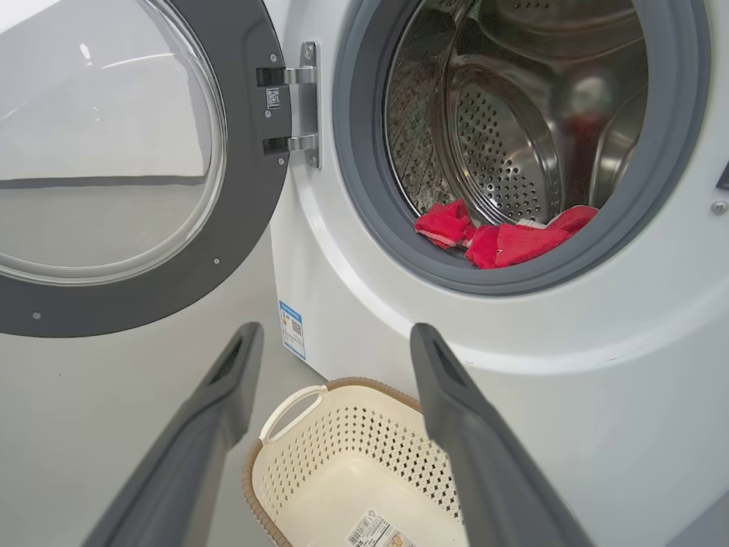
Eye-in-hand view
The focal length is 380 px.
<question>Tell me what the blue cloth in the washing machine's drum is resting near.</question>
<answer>The cloth is red, not blue, and it rests near the front opening of the drum.</answer>
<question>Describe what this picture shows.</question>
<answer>A gripper with two dark fingers is in front of an open front-loading washing machine with red fabric items inside, and a perforated basket with a handle sits below.</answer>
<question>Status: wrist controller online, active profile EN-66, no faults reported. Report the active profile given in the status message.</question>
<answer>The active profile is EN-66.</answer>
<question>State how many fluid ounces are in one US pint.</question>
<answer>One US pint contains 16 US fluid ounces.</answer>
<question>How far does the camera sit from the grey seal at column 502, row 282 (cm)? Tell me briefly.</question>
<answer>The range from the camera to the grey seal at column 502, row 282 is 36.6 cm.</answer>
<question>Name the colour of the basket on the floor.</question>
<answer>The basket is cream with a tan rim.</answer>
